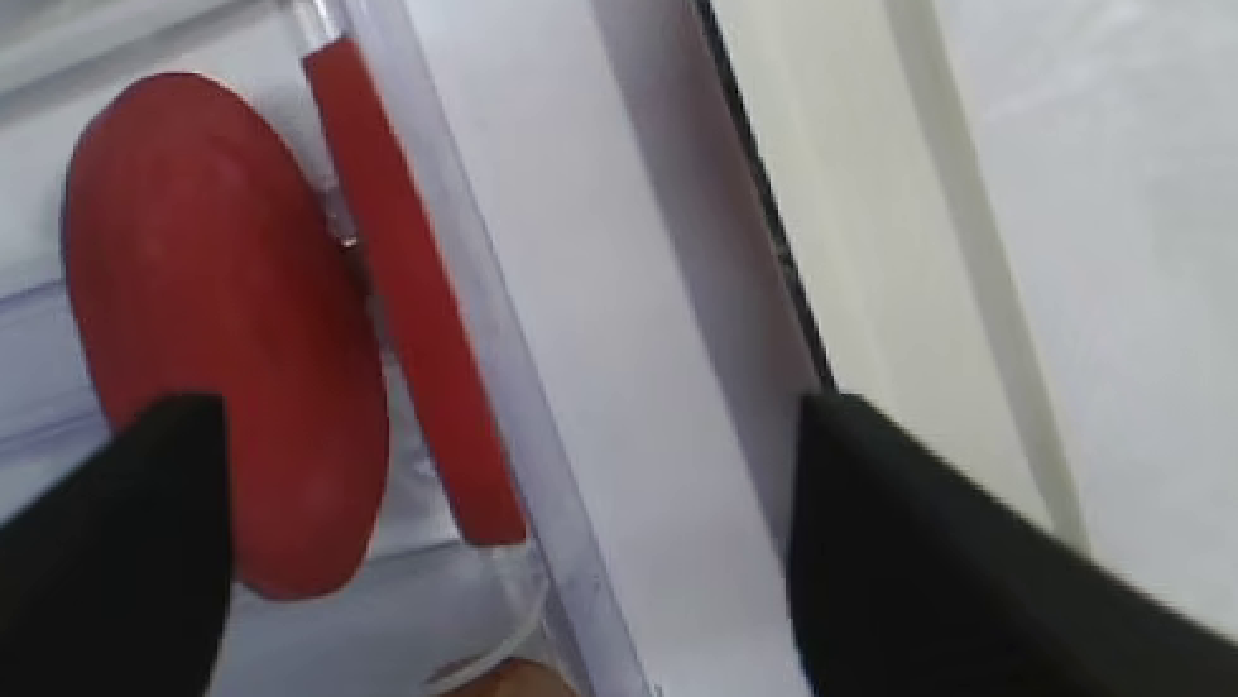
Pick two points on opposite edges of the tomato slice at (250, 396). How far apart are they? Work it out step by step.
Real size ~ 8.1 cm
Endpoints: (128, 91), (328, 591)
Size in pixels = sqrt((328 - 128)**2 + (591 - 91)**2) = 539 px
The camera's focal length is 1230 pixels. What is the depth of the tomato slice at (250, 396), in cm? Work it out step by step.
Distance = focal length * real size / size in pixels = 1230 * 8.1 / 539 = 18.5 cm
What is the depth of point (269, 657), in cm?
26.0
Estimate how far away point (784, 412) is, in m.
0.23
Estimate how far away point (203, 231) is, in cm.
18.3
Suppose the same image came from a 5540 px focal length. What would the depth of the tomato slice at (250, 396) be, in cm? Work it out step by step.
Distance = focal length * real size / size in pixels = 5540 * 8.1 / 539 = 83.3 cm
